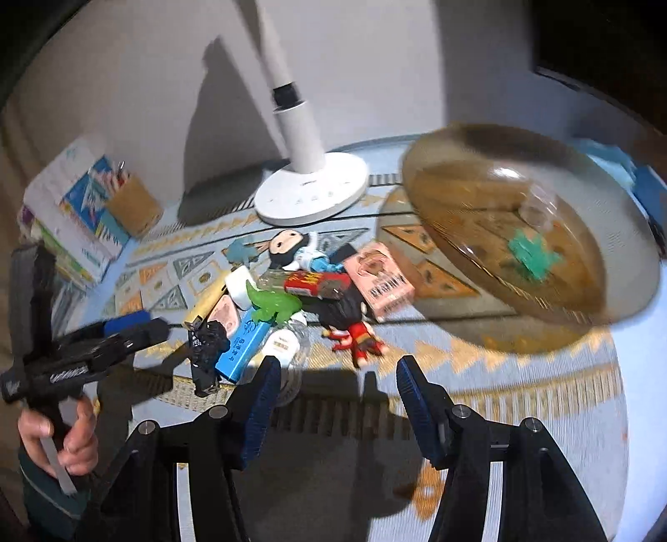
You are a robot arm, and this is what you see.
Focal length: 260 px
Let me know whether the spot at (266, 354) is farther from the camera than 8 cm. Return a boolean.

True

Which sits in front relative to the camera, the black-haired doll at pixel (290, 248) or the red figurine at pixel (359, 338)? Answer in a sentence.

Of the red figurine at pixel (359, 338) and the black-haired doll at pixel (290, 248), the one nearer the lens is the red figurine.

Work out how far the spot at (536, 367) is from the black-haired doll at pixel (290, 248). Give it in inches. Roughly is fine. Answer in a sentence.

The spot at (536, 367) and the black-haired doll at pixel (290, 248) are 9 in apart.

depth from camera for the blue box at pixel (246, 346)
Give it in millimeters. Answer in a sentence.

The blue box at pixel (246, 346) appears at a camera distance of 201 mm.

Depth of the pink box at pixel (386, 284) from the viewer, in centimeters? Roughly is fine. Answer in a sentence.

The pink box at pixel (386, 284) sits 19 cm from the camera.

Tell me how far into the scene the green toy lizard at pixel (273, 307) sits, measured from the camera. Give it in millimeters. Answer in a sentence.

From the lens, the green toy lizard at pixel (273, 307) is about 201 mm away.

